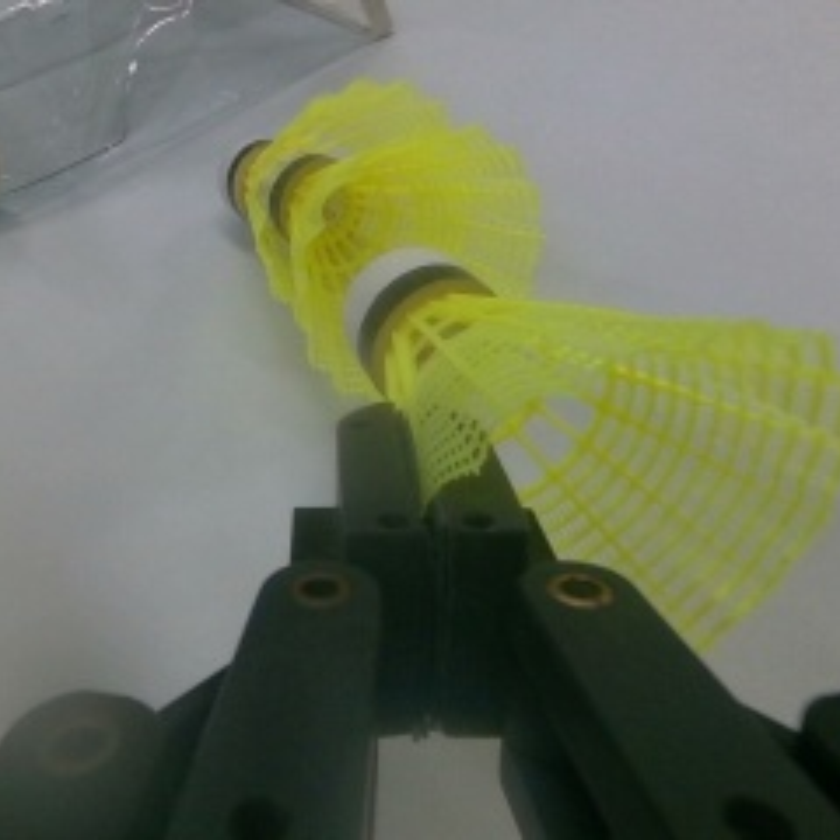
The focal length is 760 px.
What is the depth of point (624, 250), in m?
0.22
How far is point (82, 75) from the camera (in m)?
0.35
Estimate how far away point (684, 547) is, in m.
0.14
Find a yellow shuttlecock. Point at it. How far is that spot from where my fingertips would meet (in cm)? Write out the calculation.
Where the fingertips would meet: pixel (395, 463), depth ≈ 11.2 cm
Yellow shuttlecock: pixel (642, 488), depth ≈ 14.4 cm
Forward = object depth − fingertip depth = 14.4 − 11.2 = 3.2 cm
Right of the fingertips ≈ 4.9 cm
Down from the fingertips ≈ 0.7 cm
Total distance = √(forward² + right² + down²) = √(3.2² + 4.9² + 0.7²) = 5.9 cm
